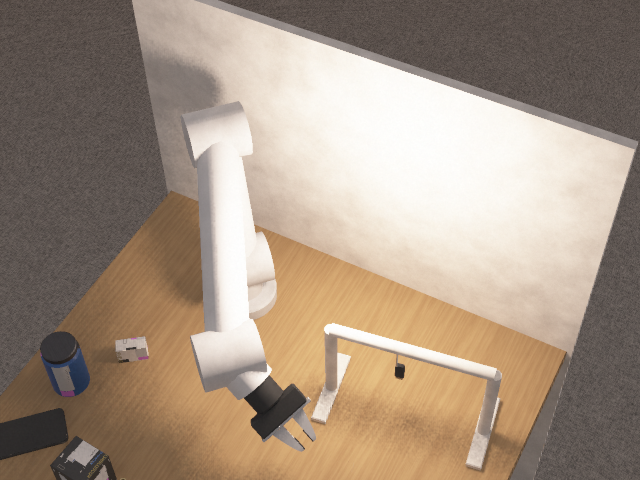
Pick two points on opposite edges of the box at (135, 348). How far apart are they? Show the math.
True size ~ 6.3 cm
Edge pixels: (116, 352), (147, 347)
Apparent size = sqrt((147 - 116)**2 + (352 - 347)**2) = 31 px
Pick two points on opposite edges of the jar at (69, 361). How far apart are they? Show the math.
True size ~ 7.2 cm
Edge pixels: (46, 370), (83, 357)
Apparent size = sqrt((83 - 46)**2 + (370 - 357)**2) = 39 px
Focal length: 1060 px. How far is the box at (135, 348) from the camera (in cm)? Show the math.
Distance from the camera = focal length * true size / apparent size = 1060 * 6.3 / 31 = 215.4 cm
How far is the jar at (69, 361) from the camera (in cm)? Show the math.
Distance from the camera = focal length * true size / apparent size = 1060 * 7.2 / 39 = 195.7 cm
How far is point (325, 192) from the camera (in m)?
2.168
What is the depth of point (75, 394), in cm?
209.2
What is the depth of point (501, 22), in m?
3.959
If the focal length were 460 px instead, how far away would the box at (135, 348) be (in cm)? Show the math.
Distance from the camera = focal length * true size / apparent size = 460 * 6.3 / 31 = 93.5 cm
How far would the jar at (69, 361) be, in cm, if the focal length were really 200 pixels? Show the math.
Distance from the camera = focal length * true size / apparent size = 200 * 7.2 / 39 = 36.9 cm
